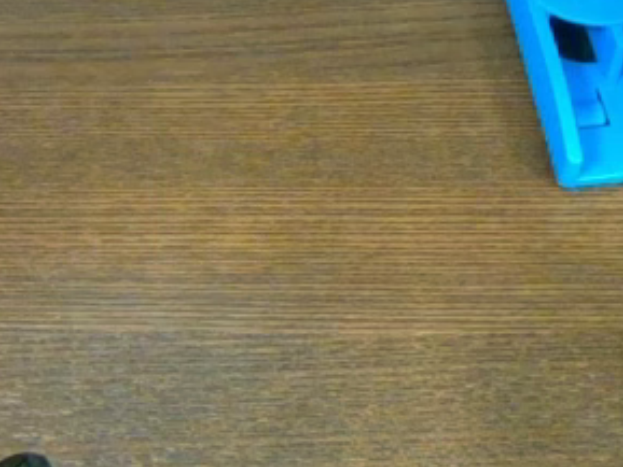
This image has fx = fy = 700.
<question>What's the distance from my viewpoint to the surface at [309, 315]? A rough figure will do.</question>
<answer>Approximately 0.21 m.</answer>
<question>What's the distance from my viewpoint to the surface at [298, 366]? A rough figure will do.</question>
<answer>Approximately 0.20 m.</answer>
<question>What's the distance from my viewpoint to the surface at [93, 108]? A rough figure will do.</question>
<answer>Approximately 0.26 m.</answer>
